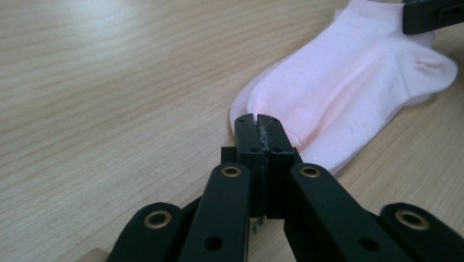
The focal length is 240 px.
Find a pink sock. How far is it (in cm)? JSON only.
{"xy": [366, 70], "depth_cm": 16.1}
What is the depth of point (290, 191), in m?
0.073
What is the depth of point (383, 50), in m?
0.169
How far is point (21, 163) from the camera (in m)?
0.097
